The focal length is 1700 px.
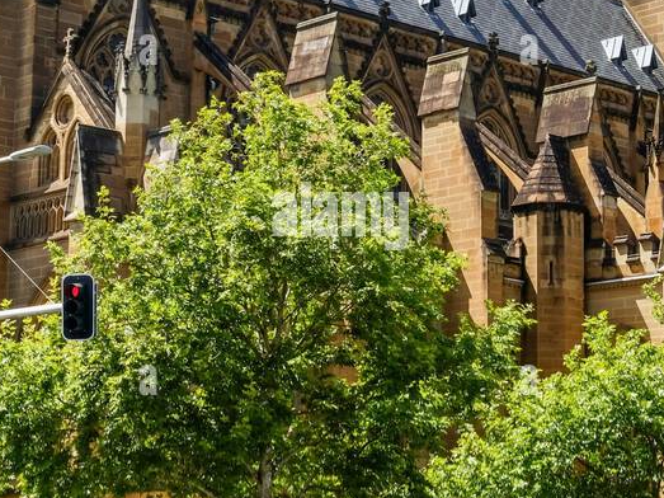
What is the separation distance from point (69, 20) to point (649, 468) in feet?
68.5

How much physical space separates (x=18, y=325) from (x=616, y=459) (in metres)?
14.2

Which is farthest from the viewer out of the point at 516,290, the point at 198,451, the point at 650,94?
the point at 650,94

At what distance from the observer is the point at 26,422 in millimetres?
28936

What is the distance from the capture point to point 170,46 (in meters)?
44.6

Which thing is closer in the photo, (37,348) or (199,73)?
(37,348)

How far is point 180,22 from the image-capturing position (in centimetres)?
4568

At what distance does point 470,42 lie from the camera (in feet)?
188

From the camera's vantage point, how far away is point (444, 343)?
103ft

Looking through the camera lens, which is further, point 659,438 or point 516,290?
point 516,290

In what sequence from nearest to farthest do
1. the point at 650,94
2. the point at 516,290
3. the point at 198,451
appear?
1. the point at 198,451
2. the point at 516,290
3. the point at 650,94

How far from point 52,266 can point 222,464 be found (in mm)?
13252

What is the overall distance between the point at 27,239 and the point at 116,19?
22.6 feet

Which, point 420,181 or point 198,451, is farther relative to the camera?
point 420,181

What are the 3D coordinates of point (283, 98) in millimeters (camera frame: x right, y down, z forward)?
(-899, -2801, 31787)

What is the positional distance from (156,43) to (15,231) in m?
6.04

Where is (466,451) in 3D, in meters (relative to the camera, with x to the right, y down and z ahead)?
(2.70, 4.07, 34.15)

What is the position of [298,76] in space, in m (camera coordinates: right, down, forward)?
(-0.84, -4.37, 43.36)

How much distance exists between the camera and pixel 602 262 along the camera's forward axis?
4387 cm

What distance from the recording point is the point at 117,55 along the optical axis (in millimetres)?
42795

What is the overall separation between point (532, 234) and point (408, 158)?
156 inches

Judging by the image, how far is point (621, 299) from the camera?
142ft

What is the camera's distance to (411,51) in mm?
53530
